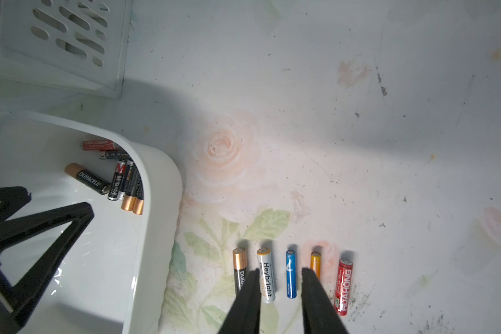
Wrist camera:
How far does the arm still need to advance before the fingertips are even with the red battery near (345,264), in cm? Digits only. 6.8
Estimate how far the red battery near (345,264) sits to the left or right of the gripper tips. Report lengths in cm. right 6.8
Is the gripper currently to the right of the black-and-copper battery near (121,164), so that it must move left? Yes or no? yes
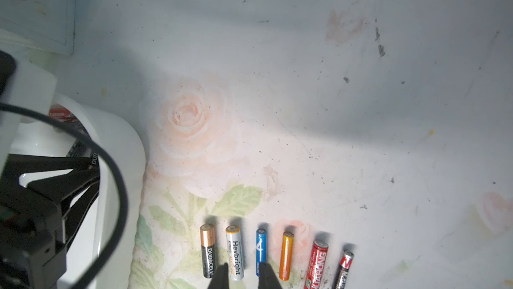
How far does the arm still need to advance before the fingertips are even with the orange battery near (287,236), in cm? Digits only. 7.1
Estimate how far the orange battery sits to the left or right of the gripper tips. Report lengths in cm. right 4.6
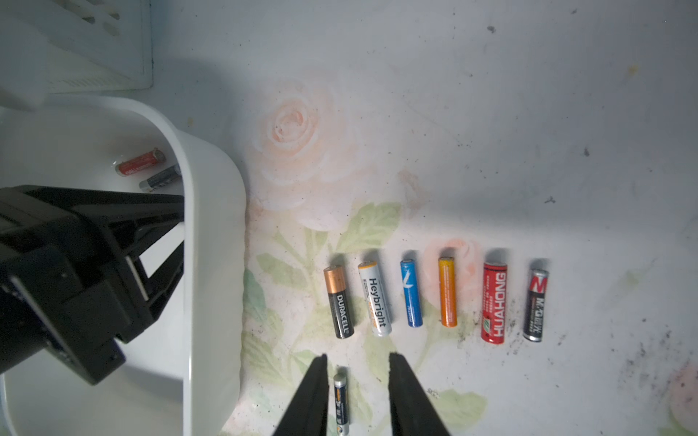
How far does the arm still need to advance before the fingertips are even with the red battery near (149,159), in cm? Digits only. 13.6
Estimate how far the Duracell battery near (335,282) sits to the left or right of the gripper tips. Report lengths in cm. left 1.2
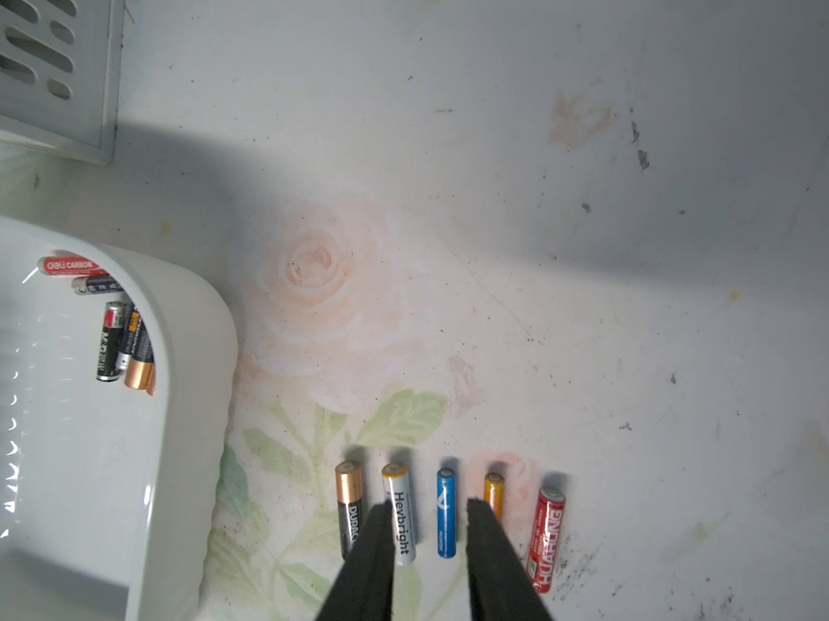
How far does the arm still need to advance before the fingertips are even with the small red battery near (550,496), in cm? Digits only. 6.4
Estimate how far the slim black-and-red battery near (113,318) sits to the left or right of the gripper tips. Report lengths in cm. left 17.3
